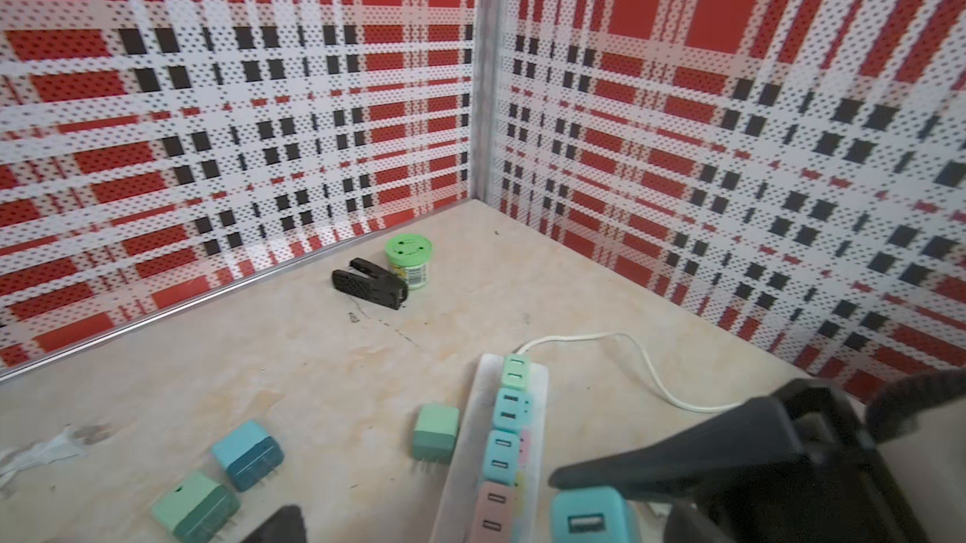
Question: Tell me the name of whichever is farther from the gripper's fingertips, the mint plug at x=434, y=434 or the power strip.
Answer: The mint plug.

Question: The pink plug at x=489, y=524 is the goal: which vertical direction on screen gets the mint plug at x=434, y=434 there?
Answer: Down.

